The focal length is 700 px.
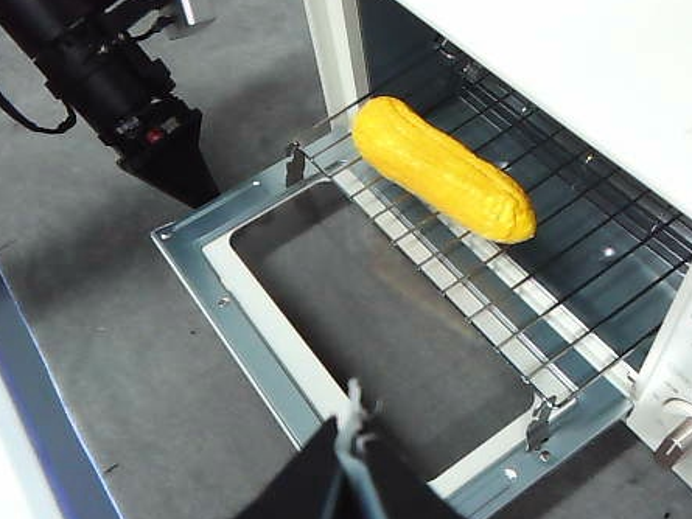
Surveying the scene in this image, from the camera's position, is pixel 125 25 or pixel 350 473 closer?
pixel 350 473

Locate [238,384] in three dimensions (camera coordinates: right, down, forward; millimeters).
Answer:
(-72, 84, 466)

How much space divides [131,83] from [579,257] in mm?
308

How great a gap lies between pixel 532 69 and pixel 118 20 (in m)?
0.256

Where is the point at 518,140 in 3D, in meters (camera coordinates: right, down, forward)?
(0.129, -0.088, 0.528)

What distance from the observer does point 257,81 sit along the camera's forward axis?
639 millimetres

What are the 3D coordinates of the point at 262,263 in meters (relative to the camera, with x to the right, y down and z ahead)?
(-0.063, 0.003, 0.522)

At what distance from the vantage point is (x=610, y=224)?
18.87 inches

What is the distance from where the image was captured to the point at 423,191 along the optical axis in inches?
16.51

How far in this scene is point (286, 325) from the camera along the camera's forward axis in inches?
17.50

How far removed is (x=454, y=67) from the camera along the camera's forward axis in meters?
0.540

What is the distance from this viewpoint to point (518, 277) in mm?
442

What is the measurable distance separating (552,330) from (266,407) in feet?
0.616

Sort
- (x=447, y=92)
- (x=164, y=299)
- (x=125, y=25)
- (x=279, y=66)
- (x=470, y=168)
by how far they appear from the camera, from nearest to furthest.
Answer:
(x=470, y=168) → (x=125, y=25) → (x=164, y=299) → (x=447, y=92) → (x=279, y=66)

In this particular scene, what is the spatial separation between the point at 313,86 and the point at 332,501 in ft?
1.848

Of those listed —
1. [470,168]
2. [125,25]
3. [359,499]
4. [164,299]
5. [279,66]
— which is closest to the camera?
[359,499]

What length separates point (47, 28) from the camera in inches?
15.89

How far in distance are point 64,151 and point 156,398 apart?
0.267 meters

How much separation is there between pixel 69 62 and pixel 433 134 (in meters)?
0.216

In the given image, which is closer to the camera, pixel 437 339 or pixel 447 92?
pixel 437 339

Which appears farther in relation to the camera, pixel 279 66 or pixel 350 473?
pixel 279 66

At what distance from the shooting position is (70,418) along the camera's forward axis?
1.529 feet

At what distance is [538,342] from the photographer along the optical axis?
418 mm
